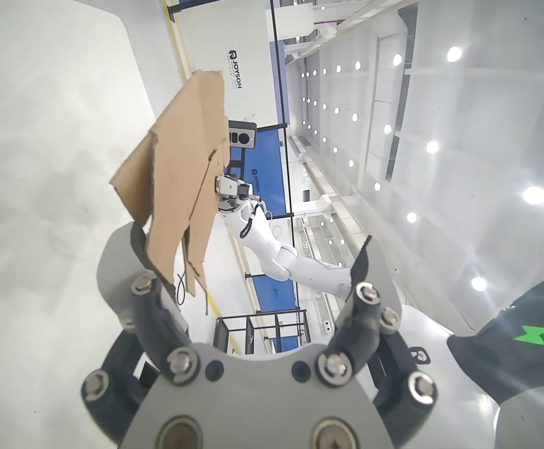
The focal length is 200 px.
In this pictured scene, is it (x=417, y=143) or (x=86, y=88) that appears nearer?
(x=86, y=88)

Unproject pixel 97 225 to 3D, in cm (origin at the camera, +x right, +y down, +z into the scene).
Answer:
(-26.7, -0.5, 32.6)

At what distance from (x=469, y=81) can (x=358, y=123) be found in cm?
261.5

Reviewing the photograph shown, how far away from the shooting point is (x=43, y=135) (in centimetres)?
24.3

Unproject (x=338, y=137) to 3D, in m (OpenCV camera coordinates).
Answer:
(2.266, -2.628, 5.793)

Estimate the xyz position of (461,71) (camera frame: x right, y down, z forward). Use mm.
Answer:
(2747, -2141, 2461)

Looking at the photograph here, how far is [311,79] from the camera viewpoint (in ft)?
19.65

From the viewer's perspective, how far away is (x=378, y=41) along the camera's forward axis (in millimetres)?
3795

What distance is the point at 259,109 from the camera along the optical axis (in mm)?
2687

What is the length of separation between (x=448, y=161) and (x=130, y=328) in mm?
4286

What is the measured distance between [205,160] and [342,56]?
6690mm

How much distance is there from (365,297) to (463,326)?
4.72 m

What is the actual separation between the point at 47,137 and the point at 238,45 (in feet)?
9.47

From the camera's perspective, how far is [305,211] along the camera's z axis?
6182mm

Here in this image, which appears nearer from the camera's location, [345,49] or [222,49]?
[222,49]

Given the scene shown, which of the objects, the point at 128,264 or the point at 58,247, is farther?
the point at 58,247

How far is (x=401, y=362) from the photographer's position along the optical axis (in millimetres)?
67

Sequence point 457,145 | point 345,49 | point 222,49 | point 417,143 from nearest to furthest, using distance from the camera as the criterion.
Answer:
point 222,49
point 457,145
point 417,143
point 345,49

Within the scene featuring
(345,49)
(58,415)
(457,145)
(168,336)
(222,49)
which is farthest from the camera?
(345,49)

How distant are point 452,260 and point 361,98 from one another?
394.2 cm

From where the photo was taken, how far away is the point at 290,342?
3.37 m

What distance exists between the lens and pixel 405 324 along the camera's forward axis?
39.0 centimetres

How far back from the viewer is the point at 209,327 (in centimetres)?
224.3
